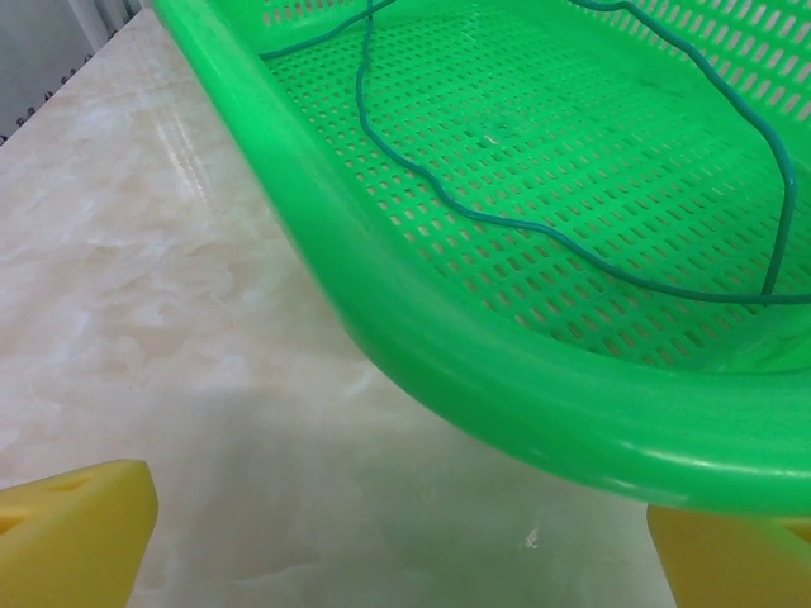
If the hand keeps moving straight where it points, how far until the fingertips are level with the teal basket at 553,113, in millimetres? Approximately 207 millimetres.
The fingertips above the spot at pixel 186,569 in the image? Yes.
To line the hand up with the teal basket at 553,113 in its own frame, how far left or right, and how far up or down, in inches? The gripper should go 3 inches to the right and 2 inches up.
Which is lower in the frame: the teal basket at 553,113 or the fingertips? In the frame, the fingertips appear lower than the teal basket at 553,113.
